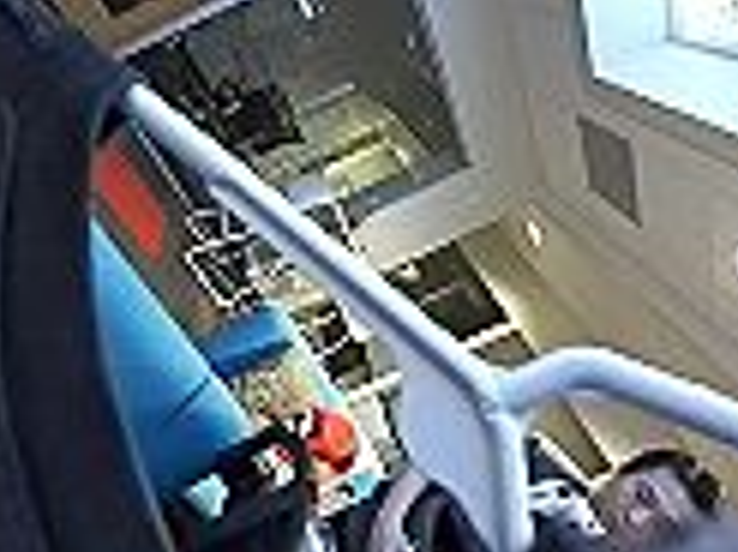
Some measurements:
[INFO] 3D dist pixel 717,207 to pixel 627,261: 0.97 m
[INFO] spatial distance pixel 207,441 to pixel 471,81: 3.36 m
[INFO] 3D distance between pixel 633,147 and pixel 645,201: 0.31 m
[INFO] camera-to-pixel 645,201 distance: 3.00 m
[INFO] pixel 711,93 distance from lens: 2.46 m
